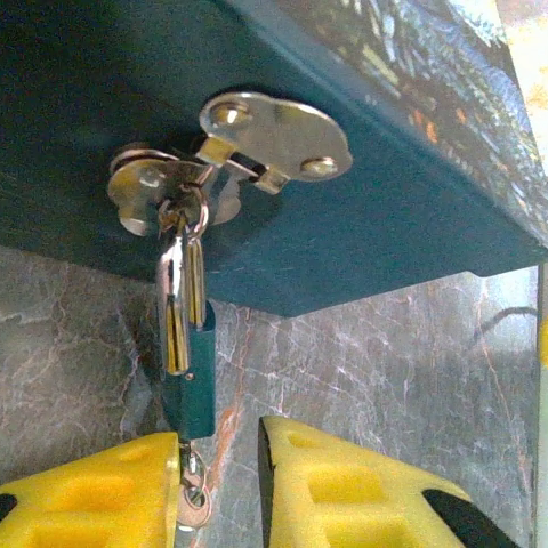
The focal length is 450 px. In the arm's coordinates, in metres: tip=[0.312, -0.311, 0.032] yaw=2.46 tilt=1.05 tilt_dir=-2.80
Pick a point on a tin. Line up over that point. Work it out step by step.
Tin: pixel (24, 114)
Going straight down, the gripper lands at: (212, 441)
Gap right in the image ≈ -0.054 m
Gap up in the image ≈ 0.038 m
Image right, in the arm's axes = (cos(yaw), sin(yaw)) = (cos(2.46), sin(2.46)) = (-0.777, 0.630)
Image up, in the arm's axes = (-sin(yaw), cos(yaw)) = (-0.630, -0.777)
Move = gap right × image right + gap up × image up = -0.054 × (-0.777, 0.630) + 0.038 × (-0.630, -0.777) = (0.018, -0.064) m
Goal = tip + move = (0.312, -0.311) + (0.018, -0.064) = (0.330, -0.375) m
Distance to move = √(0.018² + (-0.064)²) = 0.066 m
Lined up already (within 0.02 m)? 0.066 ≥ 0.02, so no
